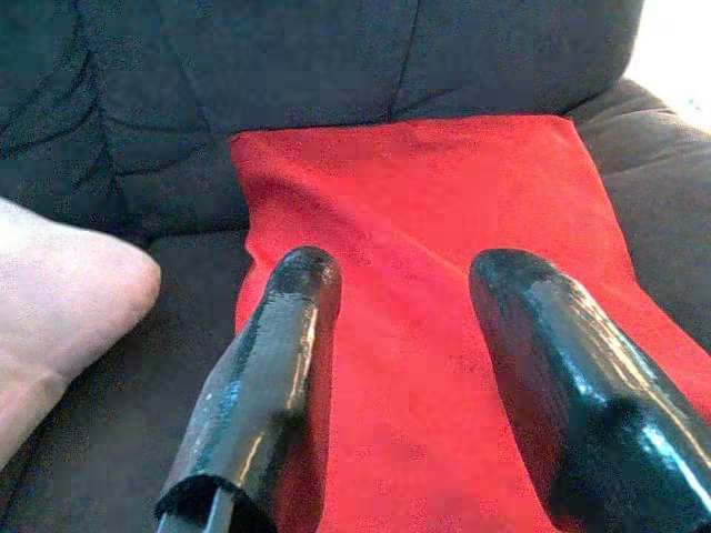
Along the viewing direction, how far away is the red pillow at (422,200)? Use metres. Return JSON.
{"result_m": 0.392}
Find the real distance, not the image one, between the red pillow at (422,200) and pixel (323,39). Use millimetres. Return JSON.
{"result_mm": 236}
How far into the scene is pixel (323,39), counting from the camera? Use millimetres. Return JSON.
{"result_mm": 493}
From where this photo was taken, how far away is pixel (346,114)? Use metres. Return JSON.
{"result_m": 0.518}
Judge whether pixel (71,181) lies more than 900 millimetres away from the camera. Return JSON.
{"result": false}
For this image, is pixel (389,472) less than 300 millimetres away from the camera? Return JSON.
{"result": true}
